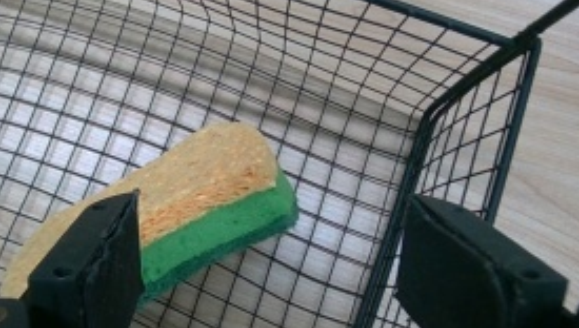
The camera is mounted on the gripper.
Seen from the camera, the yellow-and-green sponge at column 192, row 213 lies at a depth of 0.133 meters.
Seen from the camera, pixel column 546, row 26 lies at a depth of 0.136 meters.
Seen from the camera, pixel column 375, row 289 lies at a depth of 0.200 meters.
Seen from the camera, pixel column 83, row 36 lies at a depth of 0.219 meters.
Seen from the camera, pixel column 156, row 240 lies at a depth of 0.132 meters.
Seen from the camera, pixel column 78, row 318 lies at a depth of 0.062 meters.
